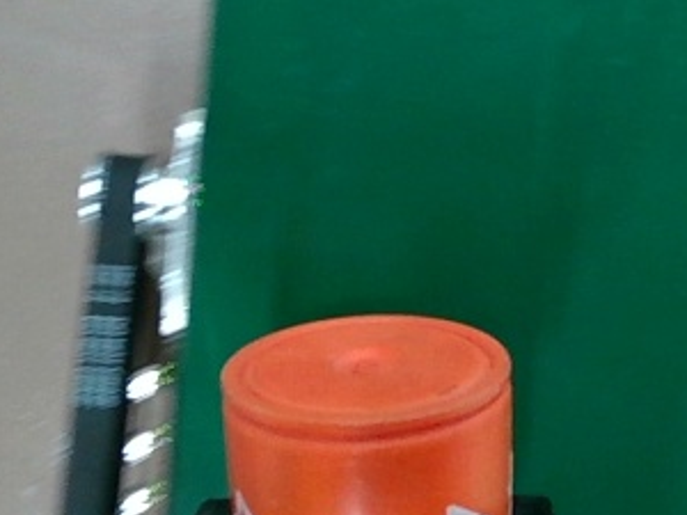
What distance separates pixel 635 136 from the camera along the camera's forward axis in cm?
18.7

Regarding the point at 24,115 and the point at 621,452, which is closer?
the point at 621,452

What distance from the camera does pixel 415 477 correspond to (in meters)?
0.127

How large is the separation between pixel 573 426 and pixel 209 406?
3.22 inches

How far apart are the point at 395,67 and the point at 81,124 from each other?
10.6cm

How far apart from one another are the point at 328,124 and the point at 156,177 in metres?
0.055

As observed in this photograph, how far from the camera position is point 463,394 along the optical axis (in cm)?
13.3

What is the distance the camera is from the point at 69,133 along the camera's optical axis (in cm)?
25.1

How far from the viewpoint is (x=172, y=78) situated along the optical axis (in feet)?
0.818

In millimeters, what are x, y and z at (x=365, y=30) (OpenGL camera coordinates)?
(5, 47, -183)

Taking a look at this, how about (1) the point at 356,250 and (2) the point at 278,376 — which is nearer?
(2) the point at 278,376

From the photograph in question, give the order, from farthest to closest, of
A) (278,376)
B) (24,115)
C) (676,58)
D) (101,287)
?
(24,115) > (101,287) > (676,58) > (278,376)

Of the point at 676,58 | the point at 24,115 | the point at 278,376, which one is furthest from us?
the point at 24,115

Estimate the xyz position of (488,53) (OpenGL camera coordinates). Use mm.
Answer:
(31, 43, -184)

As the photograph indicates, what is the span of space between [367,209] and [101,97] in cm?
9.9

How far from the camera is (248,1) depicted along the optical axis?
0.594ft

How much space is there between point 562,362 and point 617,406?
0.056 feet

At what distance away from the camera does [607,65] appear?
18.4cm

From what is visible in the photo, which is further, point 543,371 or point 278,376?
point 543,371

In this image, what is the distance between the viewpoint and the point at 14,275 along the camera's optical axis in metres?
0.259

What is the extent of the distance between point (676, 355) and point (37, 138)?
0.177 metres

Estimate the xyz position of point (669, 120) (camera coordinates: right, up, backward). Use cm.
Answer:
(7.1, 3.0, -18.6)

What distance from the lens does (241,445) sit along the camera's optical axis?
0.136 m
